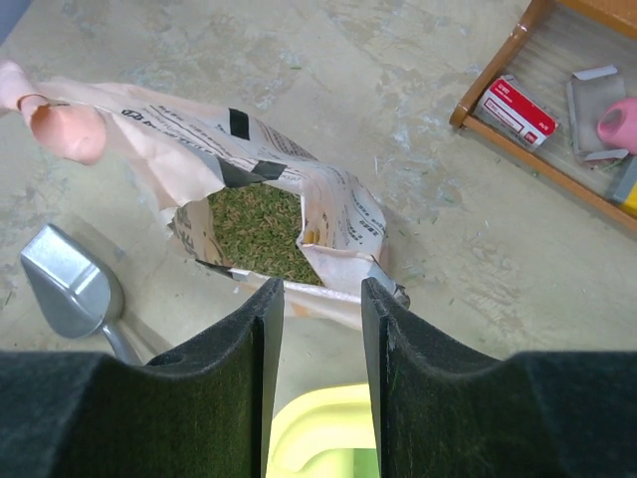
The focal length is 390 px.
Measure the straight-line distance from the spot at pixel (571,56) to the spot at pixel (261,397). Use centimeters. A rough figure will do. approximately 44 centimeters
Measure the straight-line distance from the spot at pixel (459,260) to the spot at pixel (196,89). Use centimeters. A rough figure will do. approximately 35 centimeters
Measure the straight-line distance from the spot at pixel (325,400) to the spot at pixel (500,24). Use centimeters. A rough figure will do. approximately 40 centimeters
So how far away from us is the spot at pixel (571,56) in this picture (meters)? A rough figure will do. approximately 0.38 meters
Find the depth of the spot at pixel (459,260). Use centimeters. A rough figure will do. approximately 38 centimeters
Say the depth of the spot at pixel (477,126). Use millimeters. approximately 363 millimeters
